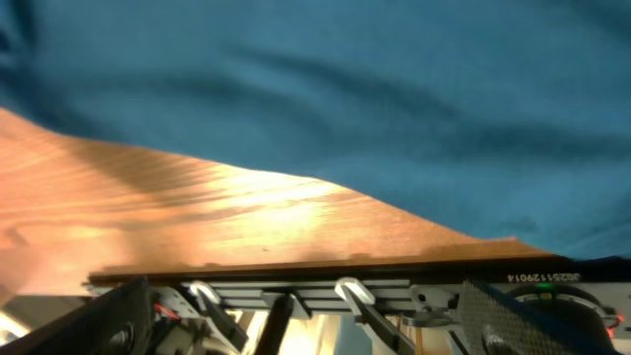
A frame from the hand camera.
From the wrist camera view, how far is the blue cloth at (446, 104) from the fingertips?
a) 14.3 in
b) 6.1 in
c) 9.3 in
b)
